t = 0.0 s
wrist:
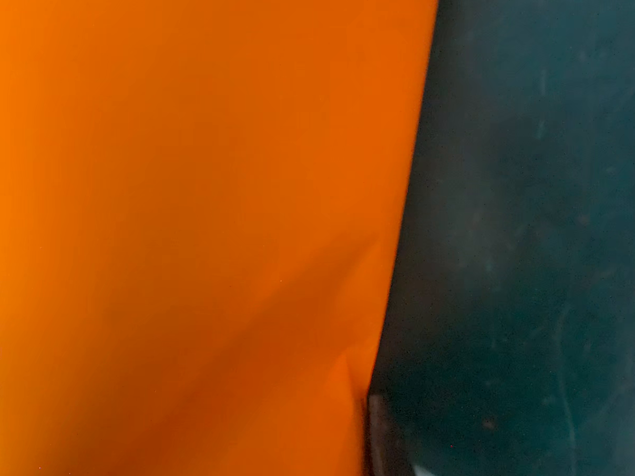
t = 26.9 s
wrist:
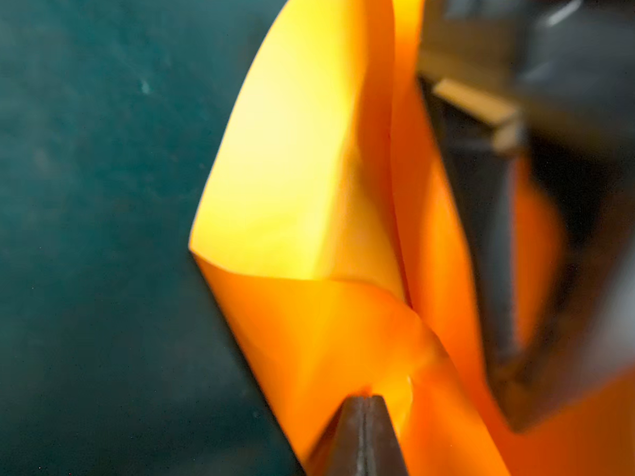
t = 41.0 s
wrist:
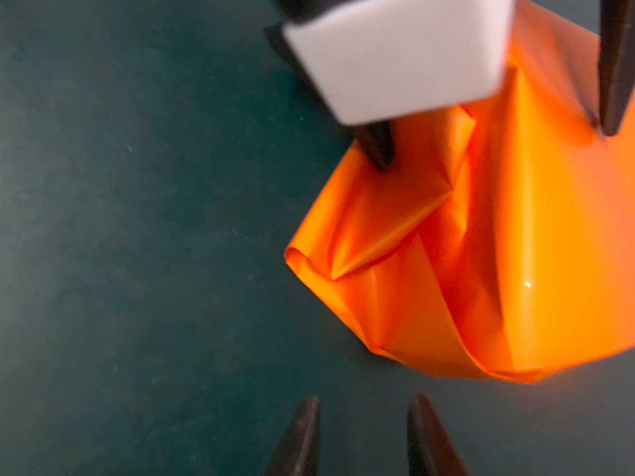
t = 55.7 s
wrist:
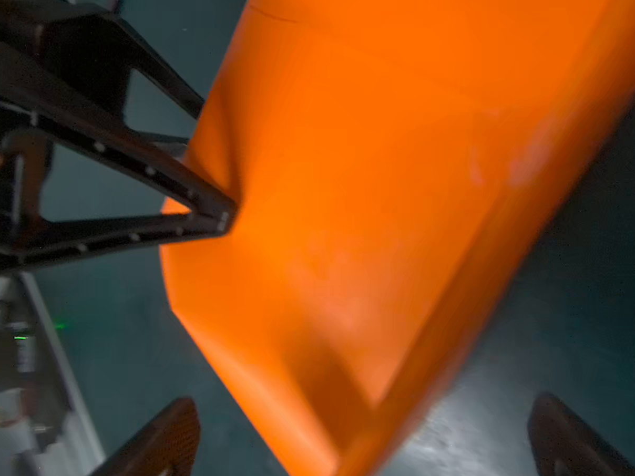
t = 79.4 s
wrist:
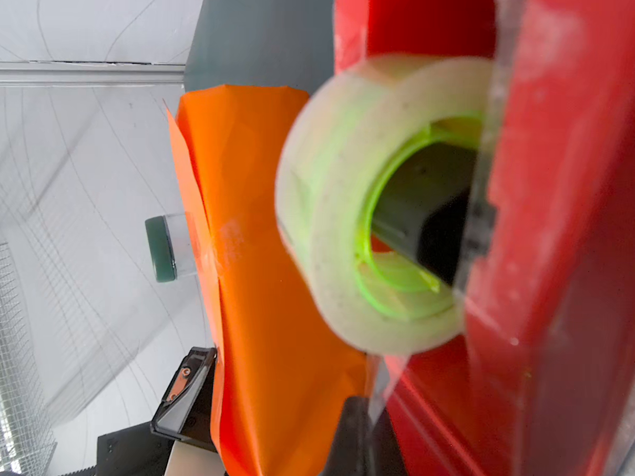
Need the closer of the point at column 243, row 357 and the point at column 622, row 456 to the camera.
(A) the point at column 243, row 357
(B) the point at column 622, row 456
B
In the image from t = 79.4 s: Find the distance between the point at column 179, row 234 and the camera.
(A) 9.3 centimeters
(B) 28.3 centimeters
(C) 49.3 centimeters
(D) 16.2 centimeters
C
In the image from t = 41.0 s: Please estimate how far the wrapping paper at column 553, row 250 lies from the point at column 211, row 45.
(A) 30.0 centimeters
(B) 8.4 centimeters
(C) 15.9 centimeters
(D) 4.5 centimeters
C
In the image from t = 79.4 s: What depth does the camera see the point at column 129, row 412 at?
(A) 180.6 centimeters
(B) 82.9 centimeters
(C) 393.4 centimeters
B
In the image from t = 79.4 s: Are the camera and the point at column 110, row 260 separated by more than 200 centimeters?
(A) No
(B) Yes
A
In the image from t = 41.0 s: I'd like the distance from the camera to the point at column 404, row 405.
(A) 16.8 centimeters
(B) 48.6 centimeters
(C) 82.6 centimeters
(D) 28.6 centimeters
A
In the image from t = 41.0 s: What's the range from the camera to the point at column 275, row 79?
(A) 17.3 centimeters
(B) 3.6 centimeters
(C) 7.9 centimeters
A
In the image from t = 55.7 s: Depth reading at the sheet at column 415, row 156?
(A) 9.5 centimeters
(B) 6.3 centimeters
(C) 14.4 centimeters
A
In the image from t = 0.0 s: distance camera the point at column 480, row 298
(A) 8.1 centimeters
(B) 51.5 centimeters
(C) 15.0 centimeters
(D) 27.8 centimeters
A
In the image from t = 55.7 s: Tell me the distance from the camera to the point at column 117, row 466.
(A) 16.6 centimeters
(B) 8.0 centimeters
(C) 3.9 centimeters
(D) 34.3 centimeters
B
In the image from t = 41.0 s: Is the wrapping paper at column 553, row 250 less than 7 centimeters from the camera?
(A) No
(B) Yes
A
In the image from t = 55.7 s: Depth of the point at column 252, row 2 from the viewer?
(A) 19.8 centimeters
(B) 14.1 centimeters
B
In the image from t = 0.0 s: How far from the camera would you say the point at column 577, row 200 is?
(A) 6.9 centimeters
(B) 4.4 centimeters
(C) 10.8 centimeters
A
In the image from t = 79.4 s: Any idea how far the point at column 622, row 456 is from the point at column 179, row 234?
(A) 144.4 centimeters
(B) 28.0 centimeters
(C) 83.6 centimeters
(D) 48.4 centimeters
D
